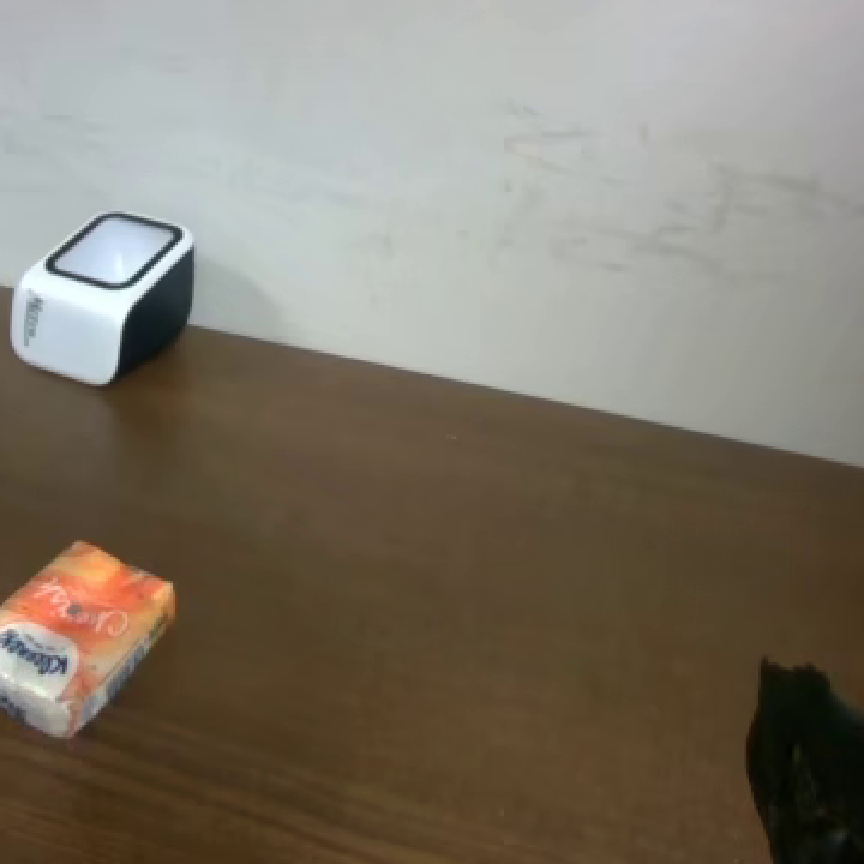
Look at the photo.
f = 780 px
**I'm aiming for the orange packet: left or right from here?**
left

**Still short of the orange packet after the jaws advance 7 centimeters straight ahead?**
Yes.

